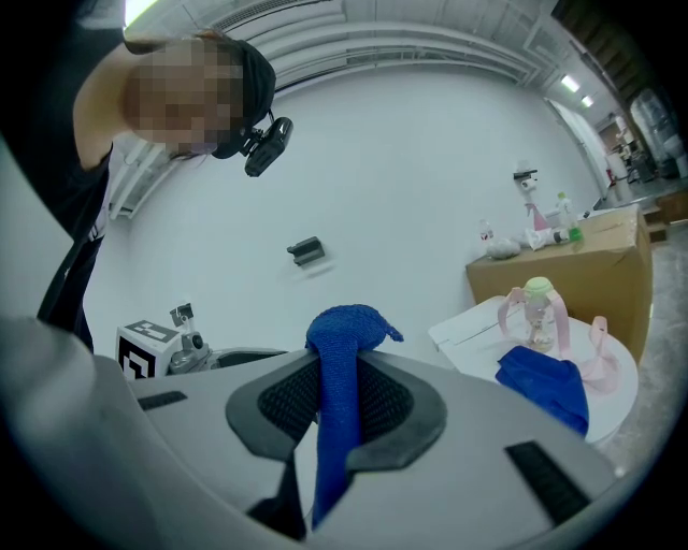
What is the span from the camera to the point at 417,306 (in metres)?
0.840

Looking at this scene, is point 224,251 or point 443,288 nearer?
point 443,288

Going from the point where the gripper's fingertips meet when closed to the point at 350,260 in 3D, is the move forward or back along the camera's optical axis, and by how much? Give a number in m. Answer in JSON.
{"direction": "forward", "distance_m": 0.776}

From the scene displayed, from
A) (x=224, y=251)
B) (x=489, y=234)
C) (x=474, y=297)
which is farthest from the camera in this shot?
(x=224, y=251)

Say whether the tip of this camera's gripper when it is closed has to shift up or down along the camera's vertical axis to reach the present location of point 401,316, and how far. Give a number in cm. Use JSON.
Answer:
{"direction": "down", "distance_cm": 20.1}

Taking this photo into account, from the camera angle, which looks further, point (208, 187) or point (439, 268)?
point (208, 187)

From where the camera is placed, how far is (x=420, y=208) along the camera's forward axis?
2.808ft

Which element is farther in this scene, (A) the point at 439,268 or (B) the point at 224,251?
(B) the point at 224,251

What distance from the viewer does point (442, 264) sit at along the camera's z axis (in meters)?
0.832

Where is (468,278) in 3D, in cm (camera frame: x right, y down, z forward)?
(74.1, 4.9, 80.8)

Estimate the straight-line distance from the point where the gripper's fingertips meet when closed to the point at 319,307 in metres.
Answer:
0.809

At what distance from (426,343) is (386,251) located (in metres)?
0.578

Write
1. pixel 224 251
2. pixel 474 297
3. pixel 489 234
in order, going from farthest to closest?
1. pixel 224 251
2. pixel 474 297
3. pixel 489 234

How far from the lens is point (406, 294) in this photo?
2.780 feet

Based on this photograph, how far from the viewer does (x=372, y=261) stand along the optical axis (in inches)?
34.28

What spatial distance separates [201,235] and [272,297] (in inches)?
30.99

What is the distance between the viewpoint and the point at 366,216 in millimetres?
883

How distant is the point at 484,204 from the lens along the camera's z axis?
0.815m

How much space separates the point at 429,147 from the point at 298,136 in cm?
92.4

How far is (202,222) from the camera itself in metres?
1.007

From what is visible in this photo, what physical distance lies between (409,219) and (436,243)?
210 mm

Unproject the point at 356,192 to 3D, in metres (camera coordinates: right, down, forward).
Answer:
(0.088, -0.455, 0.894)

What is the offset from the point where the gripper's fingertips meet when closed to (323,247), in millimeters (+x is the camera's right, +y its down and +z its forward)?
(-96, -181, 793)

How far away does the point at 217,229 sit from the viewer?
985mm

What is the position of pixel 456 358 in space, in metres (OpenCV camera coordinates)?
(0.356, 0.273, 0.404)

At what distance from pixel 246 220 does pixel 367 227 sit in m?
0.776

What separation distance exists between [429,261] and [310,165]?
93.8 cm
